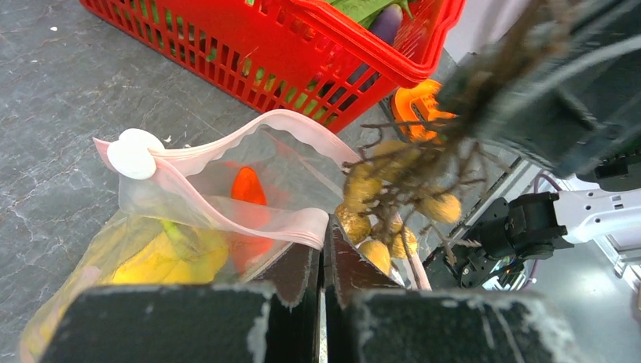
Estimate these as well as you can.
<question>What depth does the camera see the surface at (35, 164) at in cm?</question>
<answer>around 37.8 centimeters</answer>
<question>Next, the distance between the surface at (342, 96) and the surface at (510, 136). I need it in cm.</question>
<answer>around 28.8 centimeters</answer>
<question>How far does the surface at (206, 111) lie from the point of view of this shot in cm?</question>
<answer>around 47.6 centimeters</answer>
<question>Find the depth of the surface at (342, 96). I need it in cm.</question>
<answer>around 38.5 centimeters</answer>
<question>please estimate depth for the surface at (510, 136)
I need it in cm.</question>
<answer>around 11.2 centimeters</answer>
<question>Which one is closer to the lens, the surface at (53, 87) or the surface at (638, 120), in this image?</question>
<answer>the surface at (638, 120)</answer>
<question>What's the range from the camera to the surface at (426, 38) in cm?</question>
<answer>around 35.0 centimeters</answer>
